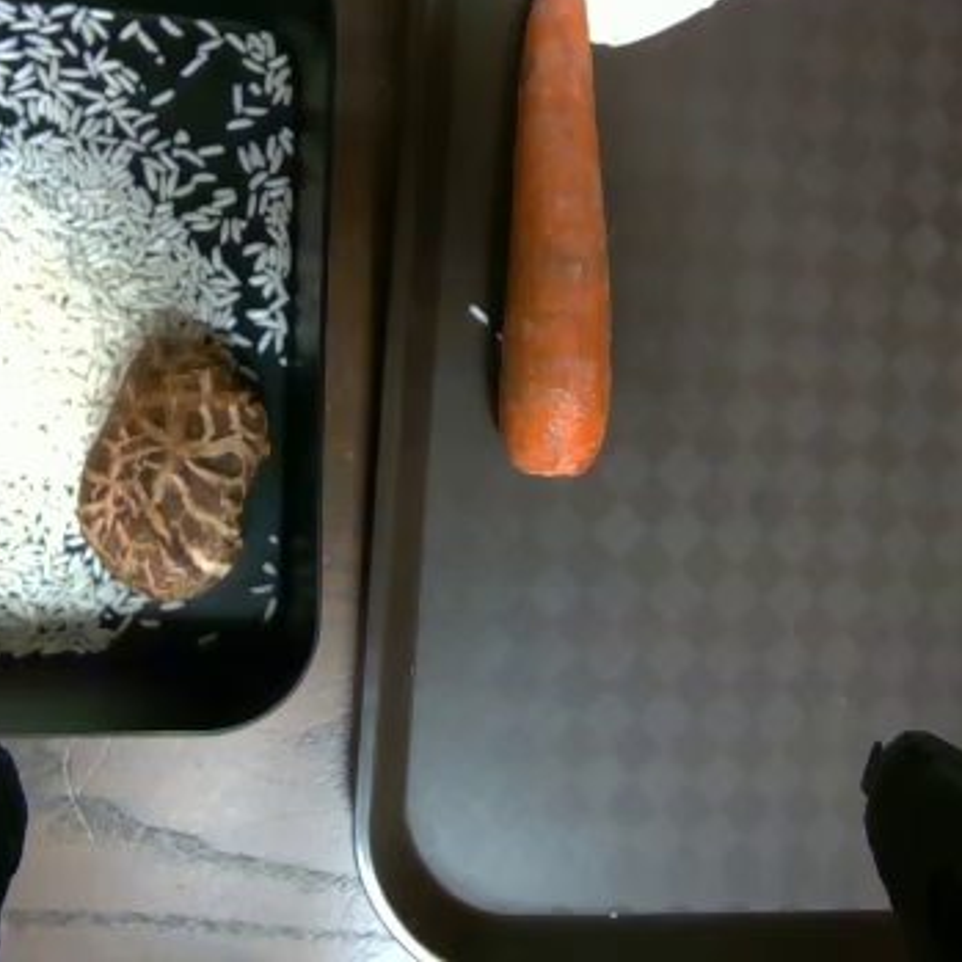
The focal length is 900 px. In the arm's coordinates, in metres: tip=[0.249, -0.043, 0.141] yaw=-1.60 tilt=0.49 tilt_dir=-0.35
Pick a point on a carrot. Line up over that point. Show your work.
Carrot: at (555, 387)
Spot straight below the gripper: (352, 595)
Error right in the picture ≈ 0.047 m
Error up in the picture ≈ 0.055 m
Picture right, in the arm's axes = (cos(yaw), sin(yaw)) = (cos(-1.60), sin(-1.60)) = (-0.029, -1.000)
Picture up, in the arm's axes = (-sin(yaw), cos(yaw)) = (1.000, -0.029)
Move = error right × picture right + error up × picture up = 0.047 × (-0.029, -1.000) + 0.055 × (1.000, -0.029) = (0.054, -0.049) m
New position = tip + move = (0.249, -0.043) + (0.054, -0.049) = (0.303, -0.092) m
Distance to move = √(0.054² + (-0.049)²) = 0.073 m
Lined up to begin with (within 0.02 m)? 0.073 ≥ 0.02, so no
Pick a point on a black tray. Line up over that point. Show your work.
Black tray: at (194, 673)
Spot straight below the gripper: (352, 595)
Error right in the picture ≈ -0.041 m
Error up in the picture ≈ -0.020 m
Picture right, in the arm's axes = (cos(yaw), sin(yaw)) = (cos(-1.60), sin(-1.60)) = (-0.029, -1.000)
Picture up, in the arm's axes = (-sin(yaw), cos(yaw)) = (1.000, -0.029)
Move = error right × picture right + error up × picture up = -0.041 × (-0.029, -1.000) + (-0.020) × (1.000, -0.029) = (-0.019, 0.042) m
New position = tip + move = (0.249, -0.043) + (-0.019, 0.042) = (0.230, -0.001) m
Distance to move = √((-0.019)² + 0.042²) = 0.046 m
Lined up to begin with (within 0.02 m)? 0.046 ≥ 0.02, so no
